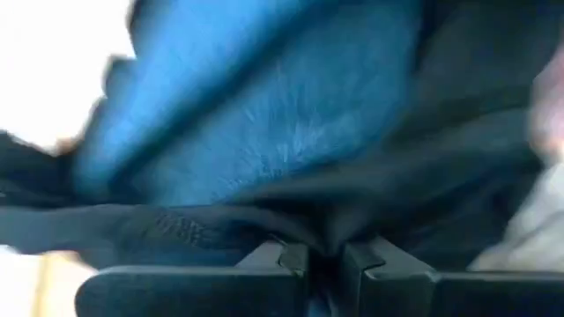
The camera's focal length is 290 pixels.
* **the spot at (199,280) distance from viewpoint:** 3.5 centimetres
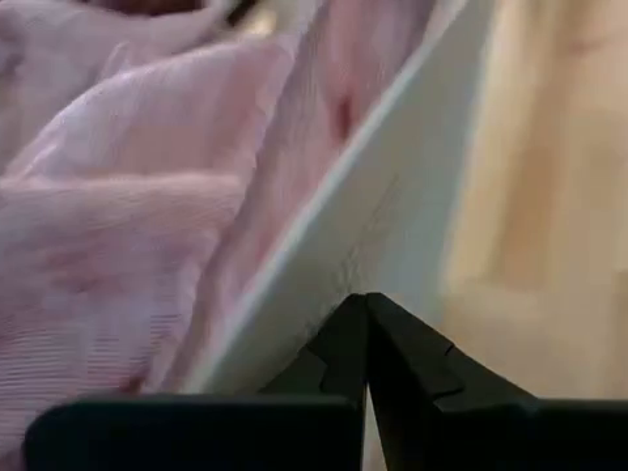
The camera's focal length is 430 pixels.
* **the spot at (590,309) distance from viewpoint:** 26.4 centimetres
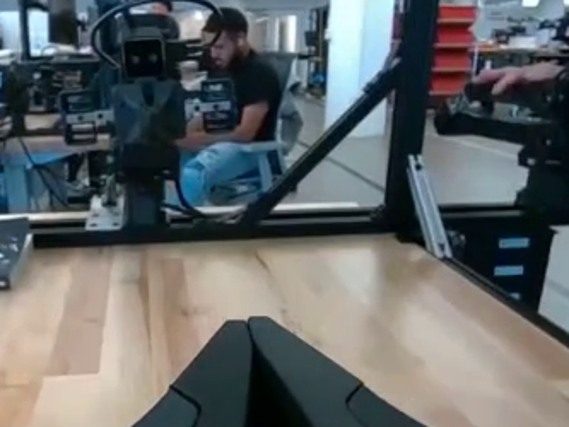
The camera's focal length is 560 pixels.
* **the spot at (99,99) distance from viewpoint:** 59.0 centimetres
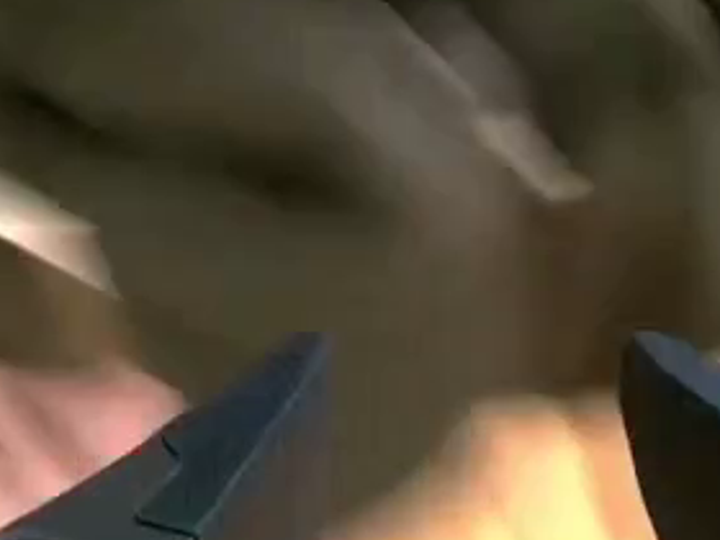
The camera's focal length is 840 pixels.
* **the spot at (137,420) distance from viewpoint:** 37.8 centimetres
